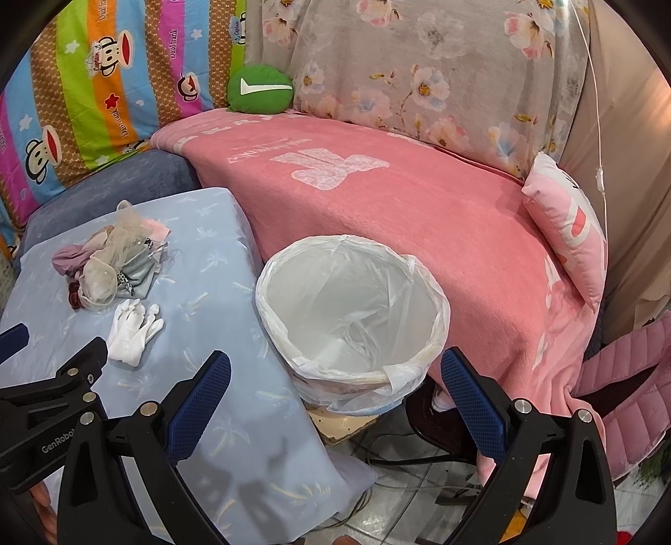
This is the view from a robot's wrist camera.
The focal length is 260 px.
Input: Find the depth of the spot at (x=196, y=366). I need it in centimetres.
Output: 25.2 centimetres
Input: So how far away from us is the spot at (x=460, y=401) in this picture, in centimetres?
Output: 8.8 centimetres
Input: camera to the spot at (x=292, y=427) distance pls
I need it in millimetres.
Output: 224 millimetres
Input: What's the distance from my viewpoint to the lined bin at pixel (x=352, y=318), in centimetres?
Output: 52.4 centimetres
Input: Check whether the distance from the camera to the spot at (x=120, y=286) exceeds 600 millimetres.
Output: no
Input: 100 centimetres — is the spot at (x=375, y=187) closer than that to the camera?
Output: yes
